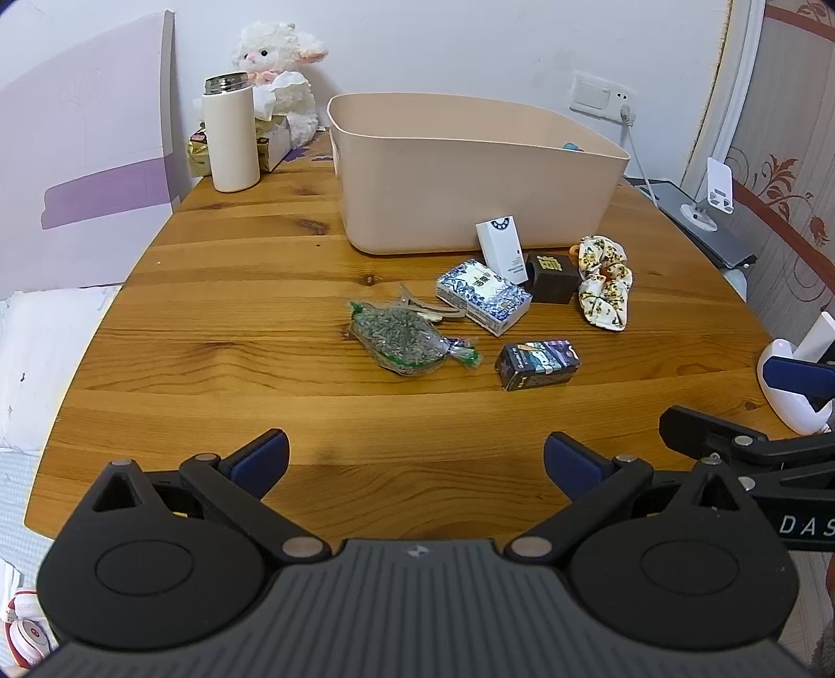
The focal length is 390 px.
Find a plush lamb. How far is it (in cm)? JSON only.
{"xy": [271, 52], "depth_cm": 45.3}
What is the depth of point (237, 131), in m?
0.388
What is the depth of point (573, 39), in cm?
55.0
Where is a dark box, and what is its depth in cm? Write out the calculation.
Location: (535, 363)
Edge pixels: (535, 342), (540, 385)
Apparent span = √((540 − 535)² + (385 − 342)²) = 43 px
Physical span ≈ 3.0 cm
Distance from the camera = focal length × physical span ÷ apparent span = 390 × 3.0 ÷ 43 = 27.2 cm
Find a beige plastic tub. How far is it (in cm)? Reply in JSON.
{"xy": [427, 168], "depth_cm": 28.2}
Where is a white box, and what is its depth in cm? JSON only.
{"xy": [497, 236], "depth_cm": 31.8}
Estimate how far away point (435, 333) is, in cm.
27.1
